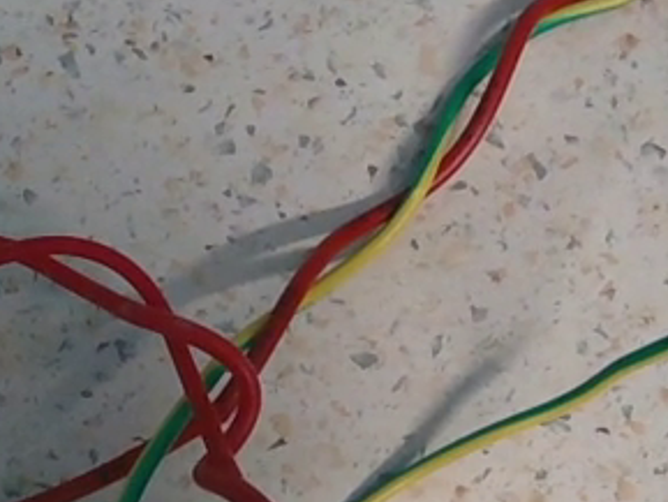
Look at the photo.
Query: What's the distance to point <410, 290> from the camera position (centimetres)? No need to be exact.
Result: 15 cm or so.
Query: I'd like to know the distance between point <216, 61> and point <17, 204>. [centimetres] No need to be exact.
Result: Somewhere around 4 cm.
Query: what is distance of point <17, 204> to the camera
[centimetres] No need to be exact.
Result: Maybe 14 cm.
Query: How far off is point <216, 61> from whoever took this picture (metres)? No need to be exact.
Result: Depth: 0.15 m.
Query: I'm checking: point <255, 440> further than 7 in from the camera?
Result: No
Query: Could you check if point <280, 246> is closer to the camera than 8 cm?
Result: No
